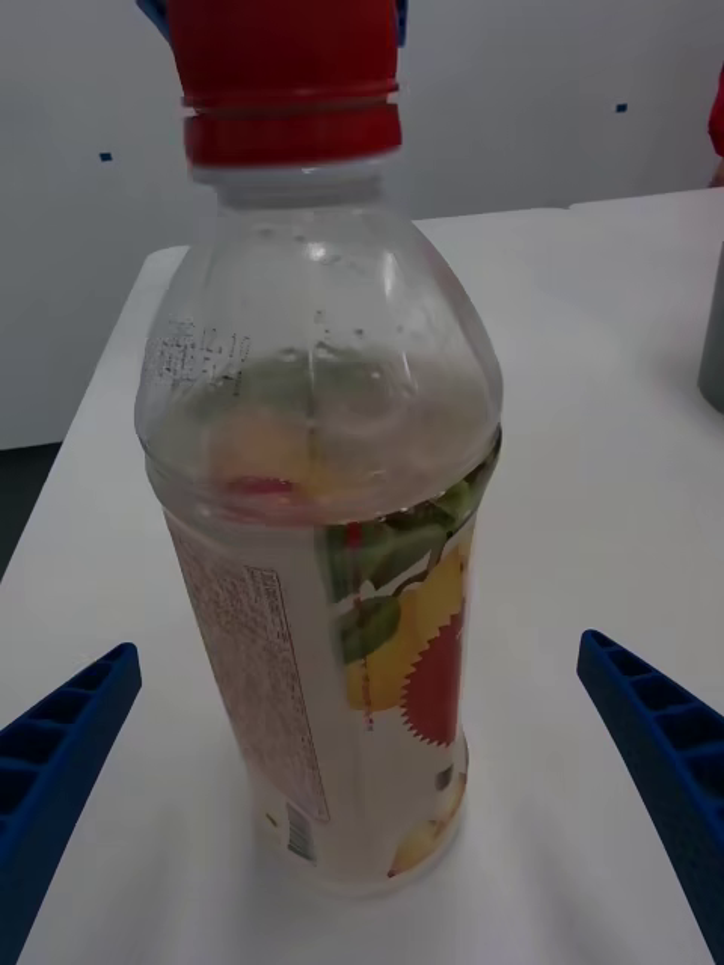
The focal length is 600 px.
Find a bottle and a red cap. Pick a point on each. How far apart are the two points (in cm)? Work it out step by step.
Bottle: at (320, 433), depth ≈ 8.5 cm
Red cap: at (249, 82), depth ≈ 7.2 cm
Gap across the image ≈ 4.3 cm
Depth gap = 8.5 - 7.2 = 1.3 cm
Straight-line distance = √(gap across the image² + depth gap²) = √(4.3² + 1.3²) = 4.5 cm
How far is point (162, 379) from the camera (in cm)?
9.2
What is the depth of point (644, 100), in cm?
131.9
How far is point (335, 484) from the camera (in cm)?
8.8
